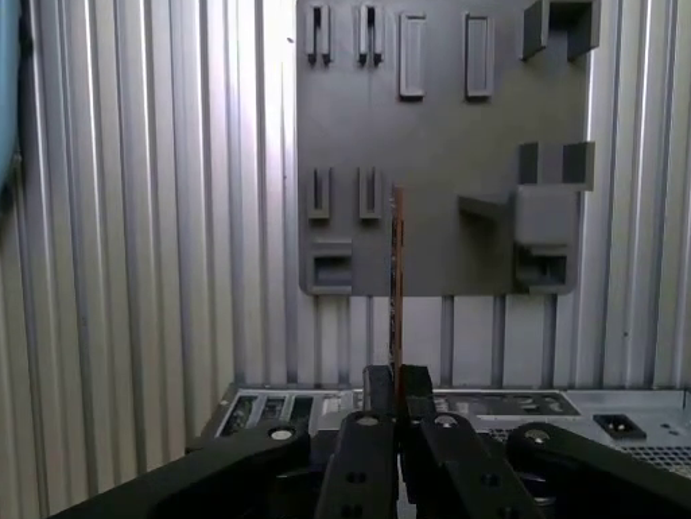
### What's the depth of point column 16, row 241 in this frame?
397 mm

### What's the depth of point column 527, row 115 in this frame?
375 mm

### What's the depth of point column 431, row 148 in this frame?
379 mm

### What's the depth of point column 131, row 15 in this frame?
373 mm

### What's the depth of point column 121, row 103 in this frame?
384 mm

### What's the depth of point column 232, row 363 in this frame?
409 mm

